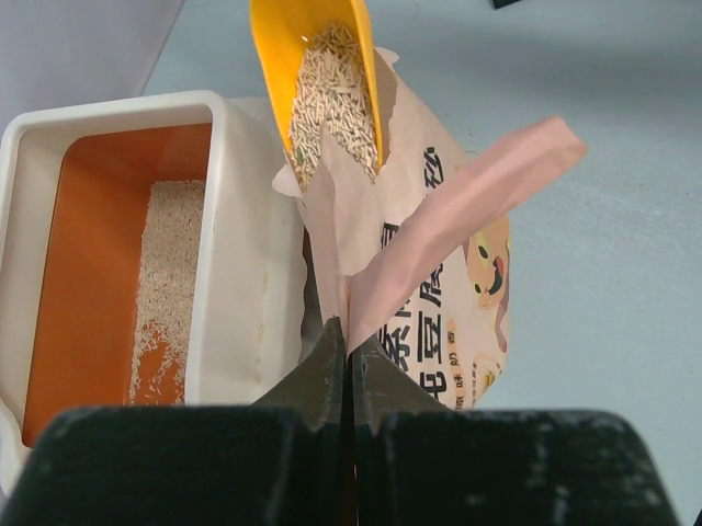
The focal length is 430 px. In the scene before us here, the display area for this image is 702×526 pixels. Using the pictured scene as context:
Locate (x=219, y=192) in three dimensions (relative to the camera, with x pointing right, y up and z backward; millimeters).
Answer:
(-92, 50, -291)

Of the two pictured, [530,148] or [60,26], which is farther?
[60,26]

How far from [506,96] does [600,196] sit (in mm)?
126

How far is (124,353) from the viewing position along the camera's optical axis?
19.24 inches

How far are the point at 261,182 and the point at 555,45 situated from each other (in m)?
0.300

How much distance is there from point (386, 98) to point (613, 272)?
26.7 centimetres

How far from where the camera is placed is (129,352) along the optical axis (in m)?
0.492

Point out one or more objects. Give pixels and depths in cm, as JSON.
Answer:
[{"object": "yellow scoop", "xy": [274, 44], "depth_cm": 21.3}]

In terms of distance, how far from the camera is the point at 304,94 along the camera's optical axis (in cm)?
20.6

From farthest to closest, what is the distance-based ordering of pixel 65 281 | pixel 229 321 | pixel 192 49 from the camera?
1. pixel 192 49
2. pixel 65 281
3. pixel 229 321

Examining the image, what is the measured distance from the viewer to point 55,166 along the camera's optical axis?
0.415m

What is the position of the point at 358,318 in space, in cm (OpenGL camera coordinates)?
(0.1, -1.3, -11.2)

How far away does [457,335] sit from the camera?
0.693 feet

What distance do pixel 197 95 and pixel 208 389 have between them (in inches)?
8.09

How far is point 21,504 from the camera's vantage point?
3.0 cm

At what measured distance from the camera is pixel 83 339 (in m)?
0.448

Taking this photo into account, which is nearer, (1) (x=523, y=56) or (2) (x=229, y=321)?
(2) (x=229, y=321)

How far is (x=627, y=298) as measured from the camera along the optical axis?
0.349m
